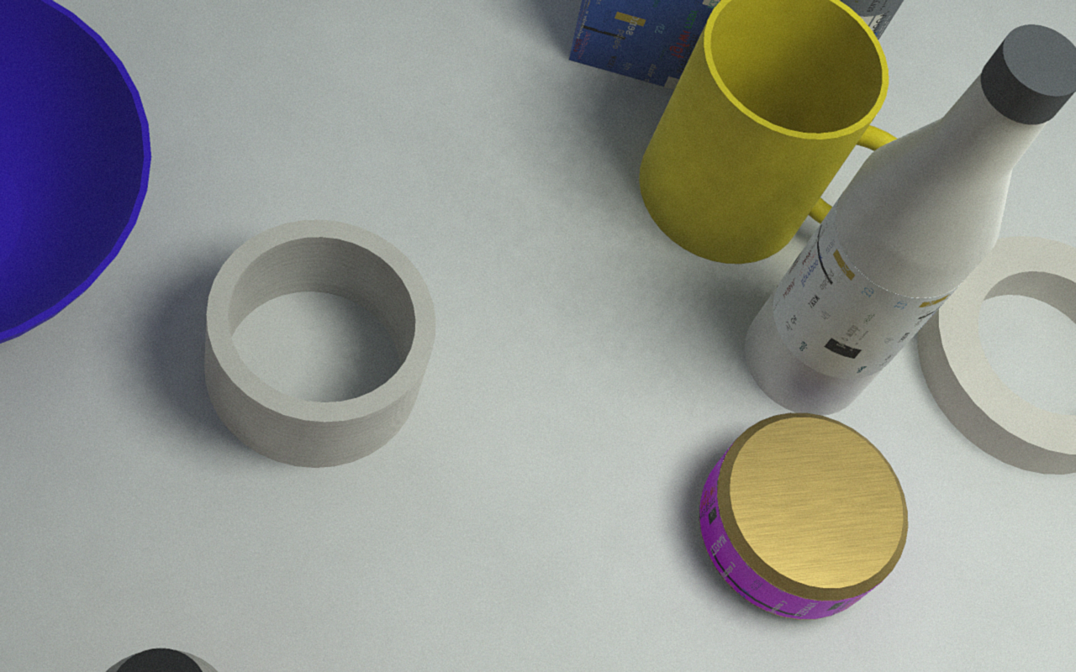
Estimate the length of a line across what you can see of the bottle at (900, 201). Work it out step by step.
Physical size ~ 5.9 cm
Edges: (861, 166), (974, 268)
Apparent size = sqrt((974 - 861)**2 + (268 - 166)**2) = 152 px
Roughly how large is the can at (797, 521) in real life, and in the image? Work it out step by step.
Physical size ~ 8.8 cm
Edges: (731, 587), (874, 445)
Apparent size = sqrt((874 - 731)**2 + (587 - 445)**2) = 202 px
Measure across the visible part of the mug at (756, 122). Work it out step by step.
Physical size ~ 8.1 cm
Edges: (676, 84), (842, 163)
Apparent size = sqrt((842 - 676)**2 + (163 - 84)**2) = 184 px
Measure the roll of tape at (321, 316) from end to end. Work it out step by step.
Physical size ~ 10.3 cm
Edges: (276, 460), (351, 225)
Apparent size = sqrt((351 - 276)**2 + (460 - 225)**2) = 247 px
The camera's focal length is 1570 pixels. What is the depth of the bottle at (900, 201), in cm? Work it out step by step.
Depth = focal length * physical size / apparent size = 1570 * 5.9 / 152 = 60.9 cm
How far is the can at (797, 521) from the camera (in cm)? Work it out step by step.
Depth = focal length * physical size / apparent size = 1570 * 8.8 / 202 = 68.4 cm
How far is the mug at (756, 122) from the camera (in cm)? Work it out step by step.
Depth = focal length * physical size / apparent size = 1570 * 8.1 / 184 = 69.1 cm
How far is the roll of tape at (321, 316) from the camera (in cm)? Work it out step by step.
Depth = focal length * physical size / apparent size = 1570 * 10.3 / 247 = 65.5 cm
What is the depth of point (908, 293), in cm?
61.9
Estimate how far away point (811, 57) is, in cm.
72.7
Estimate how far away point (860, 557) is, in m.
0.654
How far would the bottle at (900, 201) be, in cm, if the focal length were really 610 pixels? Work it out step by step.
Depth = focal length * physical size / apparent size = 610 * 5.9 / 152 = 23.7 cm
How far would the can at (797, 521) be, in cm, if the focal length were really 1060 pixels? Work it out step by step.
Depth = focal length * physical size / apparent size = 1060 * 8.8 / 202 = 46.2 cm
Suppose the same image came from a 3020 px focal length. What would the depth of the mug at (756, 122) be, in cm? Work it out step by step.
Depth = focal length * physical size / apparent size = 3020 * 8.1 / 184 = 132.9 cm
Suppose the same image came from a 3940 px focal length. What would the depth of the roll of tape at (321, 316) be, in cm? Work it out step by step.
Depth = focal length * physical size / apparent size = 3940 * 10.3 / 247 = 164.3 cm
